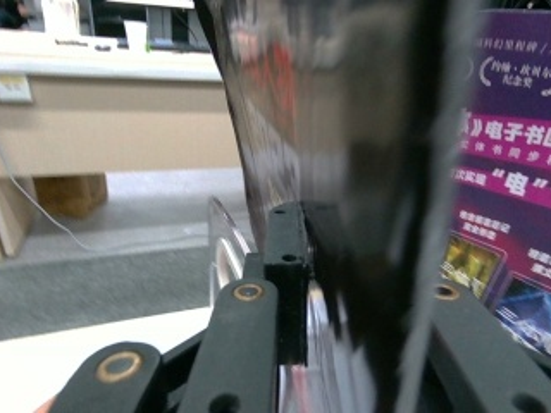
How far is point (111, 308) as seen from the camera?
1235mm

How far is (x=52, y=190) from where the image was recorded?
1652 millimetres

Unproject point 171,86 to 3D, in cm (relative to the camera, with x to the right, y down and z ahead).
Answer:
(-35.6, -41.1, 129.7)

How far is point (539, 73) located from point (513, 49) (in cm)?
1.7

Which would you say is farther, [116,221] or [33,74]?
[116,221]

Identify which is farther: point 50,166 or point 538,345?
point 50,166

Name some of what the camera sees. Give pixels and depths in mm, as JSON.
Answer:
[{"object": "book", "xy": [548, 172], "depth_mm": 177}]

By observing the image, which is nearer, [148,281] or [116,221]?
[148,281]

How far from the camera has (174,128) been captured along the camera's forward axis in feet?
4.51

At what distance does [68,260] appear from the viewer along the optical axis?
1.43m

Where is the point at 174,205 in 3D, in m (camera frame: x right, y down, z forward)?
(-0.505, -0.004, 1.905)

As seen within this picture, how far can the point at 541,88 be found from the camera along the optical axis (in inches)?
6.76

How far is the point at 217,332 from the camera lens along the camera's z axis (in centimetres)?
6.4

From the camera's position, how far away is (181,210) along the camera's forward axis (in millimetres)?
1864

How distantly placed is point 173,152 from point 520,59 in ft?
4.42

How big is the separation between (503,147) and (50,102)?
136.4 centimetres

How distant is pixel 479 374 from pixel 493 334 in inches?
0.43

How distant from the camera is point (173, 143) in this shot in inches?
55.18
